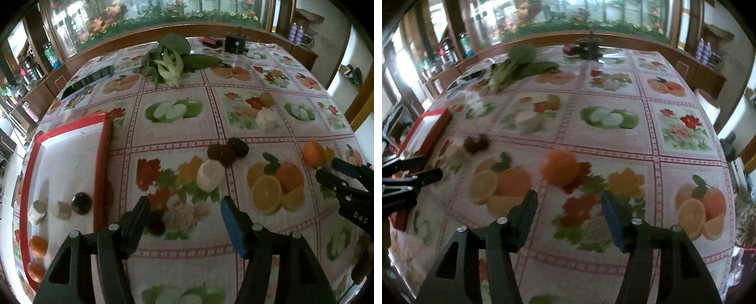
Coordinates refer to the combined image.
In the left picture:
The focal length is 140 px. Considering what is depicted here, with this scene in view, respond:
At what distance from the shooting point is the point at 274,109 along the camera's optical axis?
19.6cm

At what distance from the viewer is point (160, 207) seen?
0.460ft

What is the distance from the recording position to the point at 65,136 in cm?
18.7

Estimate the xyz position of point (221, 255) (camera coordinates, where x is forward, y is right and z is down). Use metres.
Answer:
(0.115, 0.035, 0.092)

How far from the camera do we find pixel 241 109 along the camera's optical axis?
19.5 centimetres

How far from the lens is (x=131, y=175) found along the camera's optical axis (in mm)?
158

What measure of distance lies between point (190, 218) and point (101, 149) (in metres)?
0.123

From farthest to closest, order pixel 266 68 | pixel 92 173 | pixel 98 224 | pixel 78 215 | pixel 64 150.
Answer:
1. pixel 266 68
2. pixel 64 150
3. pixel 92 173
4. pixel 78 215
5. pixel 98 224

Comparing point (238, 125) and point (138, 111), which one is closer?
point (238, 125)

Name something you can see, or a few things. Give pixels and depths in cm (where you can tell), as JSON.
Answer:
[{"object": "dark round fruit", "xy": [81, 202], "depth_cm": 12.5}, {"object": "wooden cabinet", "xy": [140, 35]}, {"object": "green fruit", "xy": [266, 99], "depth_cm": 18.7}, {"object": "black pot", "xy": [236, 43], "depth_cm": 27.4}, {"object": "tablet", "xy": [86, 81], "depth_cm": 27.3}, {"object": "small red-black box", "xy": [212, 42], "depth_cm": 30.8}]

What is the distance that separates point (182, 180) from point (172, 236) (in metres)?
0.060

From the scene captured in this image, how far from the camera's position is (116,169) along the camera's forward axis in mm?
162

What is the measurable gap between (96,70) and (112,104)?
0.236m

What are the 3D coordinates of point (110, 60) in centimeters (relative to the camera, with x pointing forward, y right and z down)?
(32.9, -23.8, -31.9)

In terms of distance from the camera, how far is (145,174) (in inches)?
6.21

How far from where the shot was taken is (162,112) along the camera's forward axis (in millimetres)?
199

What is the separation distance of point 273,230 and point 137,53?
50.5 cm

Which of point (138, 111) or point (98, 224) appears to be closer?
point (98, 224)
